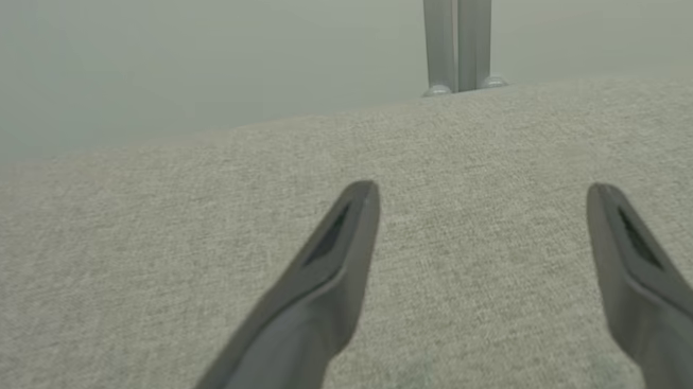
> How much more remote from the camera is the spot at pixel (x=205, y=145) than the spot at pixel (x=88, y=265)?
1. 13.6 centimeters 2. 48.7 centimeters 3. 7.2 centimeters 4. 25.7 centimeters
3
> Distance from camera to the spot at pixel (x=302, y=384): does it exceed 10 centimeters?
1. No 2. Yes
1
> Check if the spot at pixel (x=373, y=140) is closer to camera than the spot at pixel (x=452, y=10).
1. No 2. Yes
2
> Tell me how far into the scene the spot at pixel (x=3, y=72) sits, measured from the camera.
1. 386.3 centimeters 2. 104.6 centimeters 3. 201.0 centimeters 4. 54.4 centimeters
4
> How far is it from the spot at pixel (x=373, y=140) over to the spot at pixel (x=3, y=72)?
1. 32.2 centimeters 2. 45.3 centimeters
2
> How far from the camera would you say the spot at pixel (x=467, y=181) is?
1. 19.6 centimeters 2. 4.6 centimeters 3. 9.5 centimeters 4. 40.4 centimeters
1
> Estimate the distance that separates the spot at pixel (x=205, y=145) and the spot at pixel (x=467, y=181).
1. 37.9 centimeters 2. 22.3 centimeters 3. 13.2 centimeters
3
